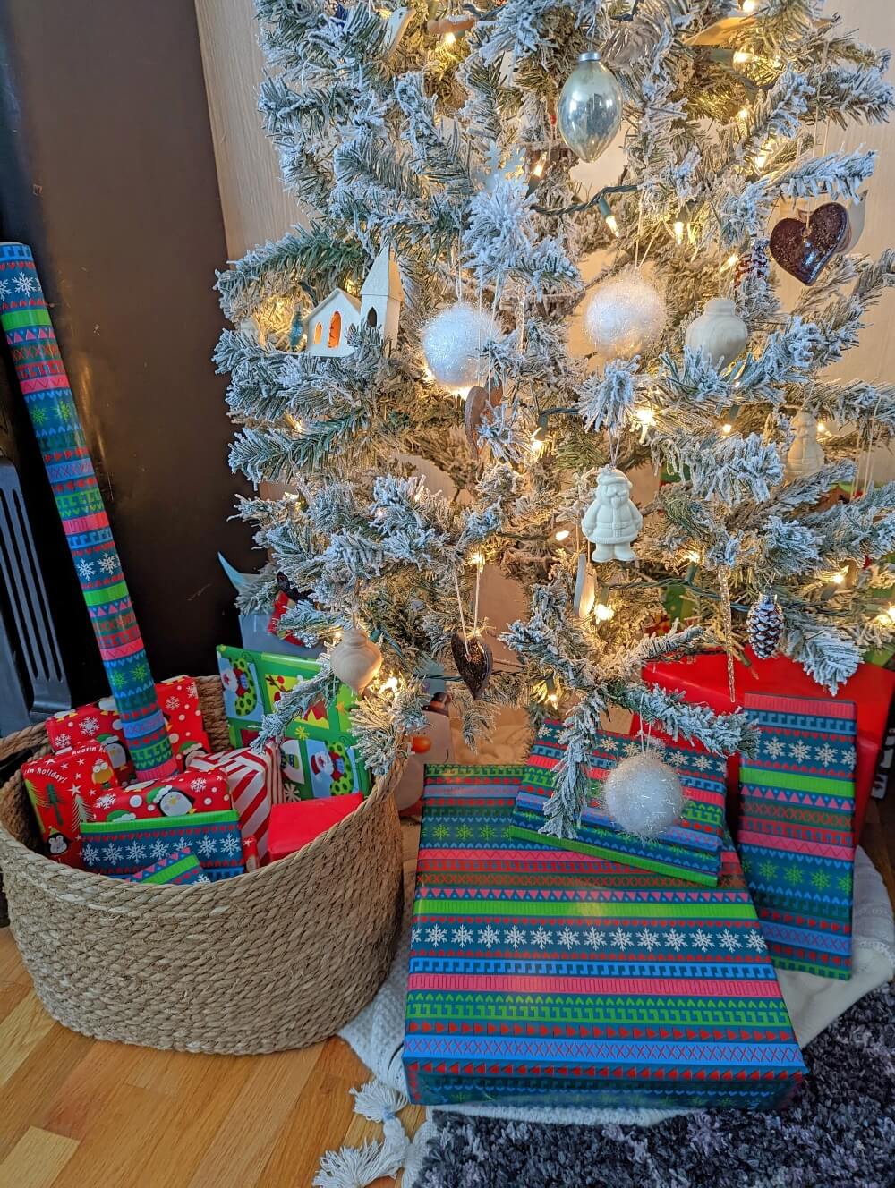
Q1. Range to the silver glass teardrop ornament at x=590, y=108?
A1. 744mm

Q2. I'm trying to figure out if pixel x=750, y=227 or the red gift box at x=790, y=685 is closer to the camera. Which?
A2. pixel x=750, y=227

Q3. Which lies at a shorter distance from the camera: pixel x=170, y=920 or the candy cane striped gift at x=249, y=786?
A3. pixel x=170, y=920

